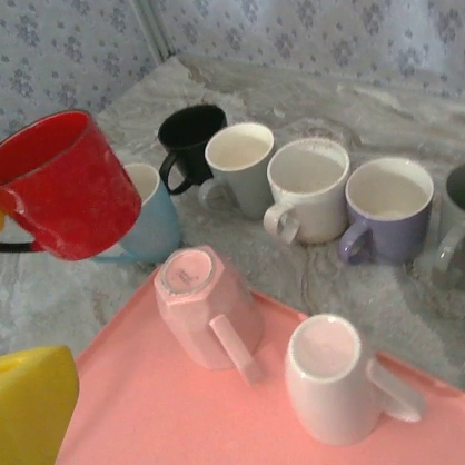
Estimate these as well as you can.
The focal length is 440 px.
Operator: In a photo editor, should I drag the white mug at pixel (x=335, y=377) right or left to bring it horizontally closer to the pink mug at pixel (x=208, y=304)?
A. right B. left
Robot: B.
Operator: Which direction, left or right, do you sweep the pink mug at pixel (x=208, y=304) to get it farther from the gripper, as the camera sees it?
A. left B. right
Robot: A.
Operator: If the white mug at pixel (x=335, y=377) were slid straight up to the top edge of the photo, would it still be in the left half?
A. no B. yes
Robot: A.
